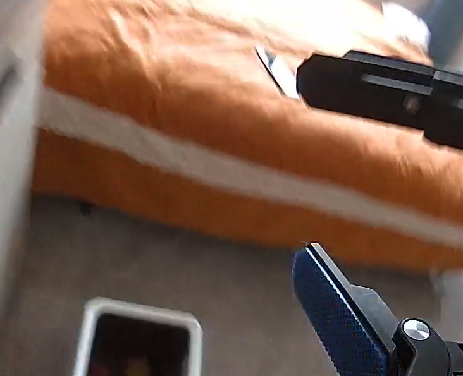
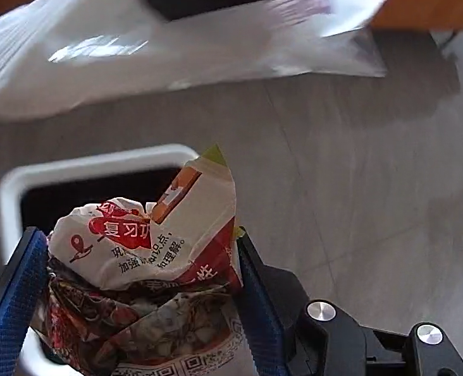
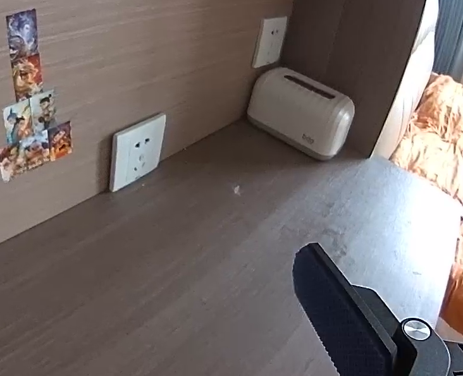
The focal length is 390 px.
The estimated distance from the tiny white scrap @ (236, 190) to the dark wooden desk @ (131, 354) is 276 mm.
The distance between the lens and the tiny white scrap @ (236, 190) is 535 mm.
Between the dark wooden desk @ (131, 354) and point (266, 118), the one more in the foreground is the dark wooden desk @ (131, 354).
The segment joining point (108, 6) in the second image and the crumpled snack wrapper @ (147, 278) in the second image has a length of 67 mm.
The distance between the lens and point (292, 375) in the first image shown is 1019 mm.
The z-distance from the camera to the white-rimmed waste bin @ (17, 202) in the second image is 324 mm.
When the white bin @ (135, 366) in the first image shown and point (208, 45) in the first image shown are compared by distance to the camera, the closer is the white bin @ (135, 366) in the first image shown.
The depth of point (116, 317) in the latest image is 343 mm.
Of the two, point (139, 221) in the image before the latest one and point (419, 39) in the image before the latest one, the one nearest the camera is point (139, 221) in the image before the latest one.
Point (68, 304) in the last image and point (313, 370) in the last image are 246 mm apart.
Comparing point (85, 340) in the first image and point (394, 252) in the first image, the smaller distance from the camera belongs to point (85, 340) in the first image.
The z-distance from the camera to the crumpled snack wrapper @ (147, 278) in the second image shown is 92 mm.
